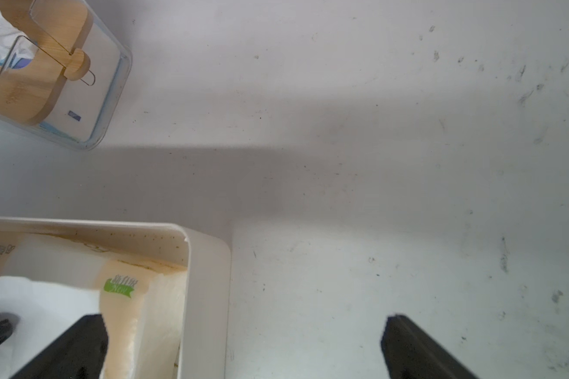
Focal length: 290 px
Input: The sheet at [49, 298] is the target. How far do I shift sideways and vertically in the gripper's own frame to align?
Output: 10.4cm to the left, 4.3cm down
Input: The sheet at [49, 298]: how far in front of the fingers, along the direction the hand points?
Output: approximately 4.6cm
